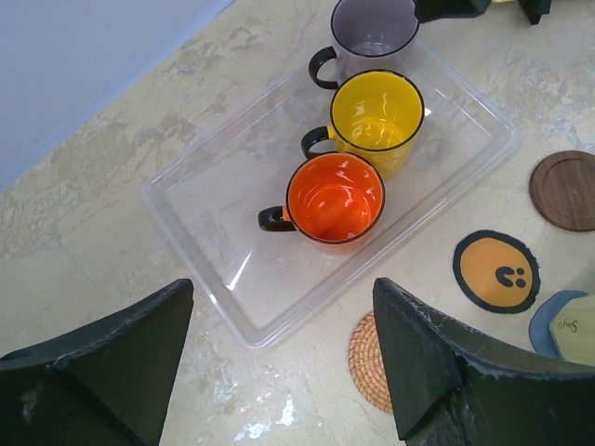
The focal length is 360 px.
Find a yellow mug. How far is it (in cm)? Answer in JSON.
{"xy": [376, 109], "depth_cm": 39.8}
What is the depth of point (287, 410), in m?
0.372
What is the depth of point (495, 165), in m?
0.402
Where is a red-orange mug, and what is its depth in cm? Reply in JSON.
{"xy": [336, 190], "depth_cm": 39.3}
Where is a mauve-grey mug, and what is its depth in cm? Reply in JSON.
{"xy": [373, 30], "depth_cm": 42.0}
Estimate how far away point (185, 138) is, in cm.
46.1
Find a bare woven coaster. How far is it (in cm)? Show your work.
Location: (366, 367)
Endpoints: (357, 324), (374, 404)
Apparent size = √((374 − 357)² + (404 − 324)²) = 82 px
Actual size ≈ 8.0 cm
Distance = focal length × actual size ÷ apparent size = 360 × 8.0 ÷ 82 = 35.1 cm
